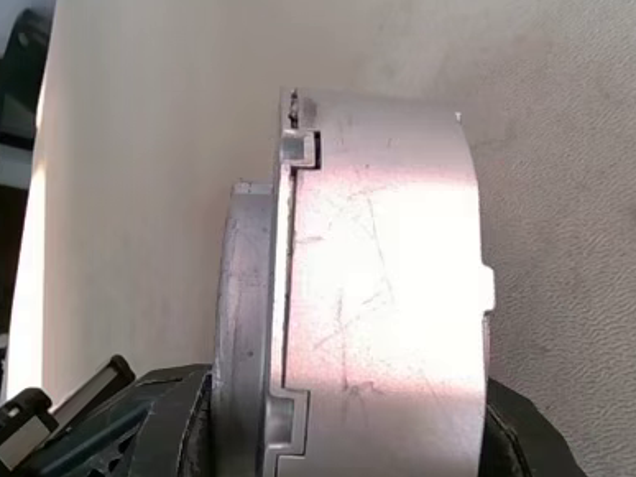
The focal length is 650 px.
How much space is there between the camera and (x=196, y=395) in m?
0.086

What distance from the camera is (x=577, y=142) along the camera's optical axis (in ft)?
0.392

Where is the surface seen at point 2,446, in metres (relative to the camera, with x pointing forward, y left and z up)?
(0.159, 0.083, -0.054)

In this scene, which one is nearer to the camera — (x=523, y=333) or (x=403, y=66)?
(x=523, y=333)

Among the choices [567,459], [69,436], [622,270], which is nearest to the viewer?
[567,459]

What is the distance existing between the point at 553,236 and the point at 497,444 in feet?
0.175

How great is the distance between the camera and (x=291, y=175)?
84 millimetres

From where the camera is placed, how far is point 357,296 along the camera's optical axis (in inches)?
3.07

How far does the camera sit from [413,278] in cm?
7.9

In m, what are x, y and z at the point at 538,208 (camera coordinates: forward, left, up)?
(0.123, -0.040, 0.005)

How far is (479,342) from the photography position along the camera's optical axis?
7.8 centimetres

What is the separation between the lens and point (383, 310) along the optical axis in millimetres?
78

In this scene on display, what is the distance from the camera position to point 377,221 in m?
0.081

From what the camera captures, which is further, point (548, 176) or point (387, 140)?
point (548, 176)

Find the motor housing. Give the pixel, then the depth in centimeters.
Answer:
[375, 395], 7.6 centimeters

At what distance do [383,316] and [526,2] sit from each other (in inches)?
3.41

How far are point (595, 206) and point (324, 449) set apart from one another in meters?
0.068
